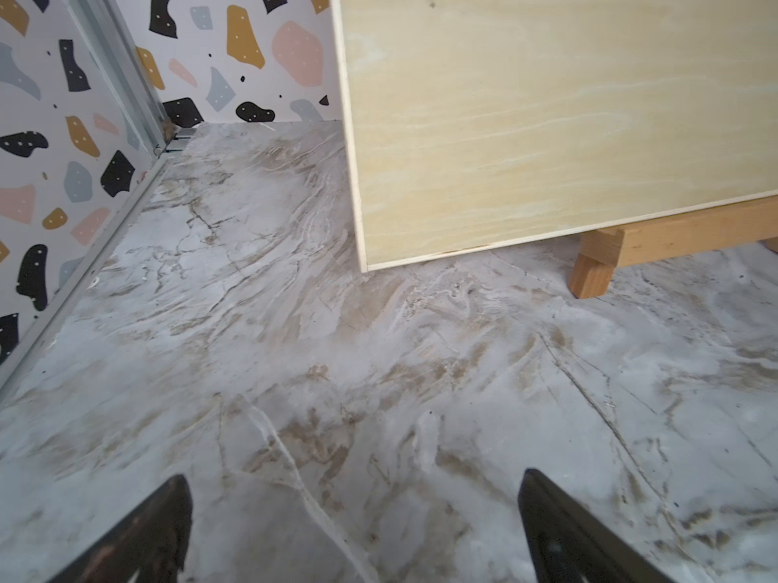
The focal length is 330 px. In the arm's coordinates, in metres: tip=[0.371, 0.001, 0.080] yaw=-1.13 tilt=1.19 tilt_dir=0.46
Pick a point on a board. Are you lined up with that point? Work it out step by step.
Board: at (578, 126)
Spot straight below the gripper: (366, 527)
Offset right in the image ~ 0.107 m
Offset up in the image ~ 0.136 m
Image right, in the arm's axes = (cos(yaw), sin(yaw)) = (cos(-1.13), sin(-1.13)) = (0.427, -0.904)
Image up, in the arm's axes = (-sin(yaw), cos(yaw)) = (0.904, 0.427)
Move = offset right * image right + offset up * image up = 0.107 * (0.427, -0.904) + 0.136 * (0.904, 0.427) = (0.169, -0.039) m
New position = tip + move = (0.371, 0.001) + (0.169, -0.039) = (0.540, -0.038) m
Length of the move = sqrt(0.169**2 + (-0.039)**2) = 0.173 m
Lined up (within 0.02 m)? 0.173 >= 0.02, so no
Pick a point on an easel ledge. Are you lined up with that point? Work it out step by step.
Easel ledge: at (704, 232)
Spot straight below the gripper: (366, 527)
Offset right in the image ~ 0.187 m
Offset up in the image ~ 0.117 m
Image right, in the arm's axes = (cos(yaw), sin(yaw)) = (cos(-1.13), sin(-1.13)) = (0.427, -0.904)
Image up, in the arm's axes = (-sin(yaw), cos(yaw)) = (0.904, 0.427)
Move = offset right * image right + offset up * image up = 0.187 * (0.427, -0.904) + 0.117 * (0.904, 0.427) = (0.186, -0.119) m
New position = tip + move = (0.371, 0.001) + (0.186, -0.119) = (0.557, -0.118) m
Length of the move = sqrt(0.186**2 + (-0.119)**2) = 0.221 m
Lined up (within 0.02 m)? 0.221 >= 0.02, so no
